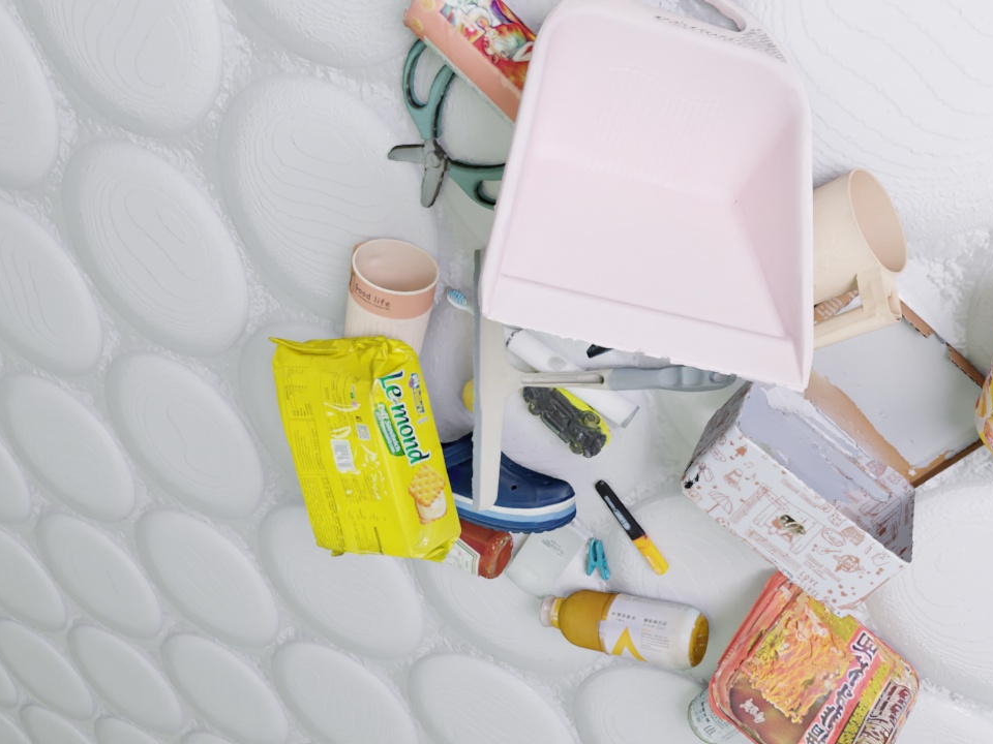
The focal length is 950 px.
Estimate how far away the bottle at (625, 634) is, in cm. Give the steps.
Endpoints: (540, 609), (708, 643)
True span ~ 18.8 cm
Apparent span = sqrt((708 - 540)**2 + (643 - 609)**2) = 171 px
Distance from the camera = focal length * true span / apparent span = 950 * 18.8 / 171 = 104.4 cm
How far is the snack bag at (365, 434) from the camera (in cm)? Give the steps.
Endpoints: (339, 338), (393, 557)
True span ~ 22.2 cm
Apparent span = sqrt((393 - 339)**2 + (557 - 338)**2) = 226 px
Distance from the camera = focal length * true span / apparent span = 950 * 22.2 / 226 = 93.3 cm
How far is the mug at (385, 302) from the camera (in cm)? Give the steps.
Endpoints: (400, 240), (378, 335)
True span ~ 9.8 cm
Apparent span = sqrt((400 - 378)**2 + (335 - 240)**2) = 98 px
Distance from the camera = focal length * true span / apparent span = 950 * 9.8 / 98 = 95.0 cm
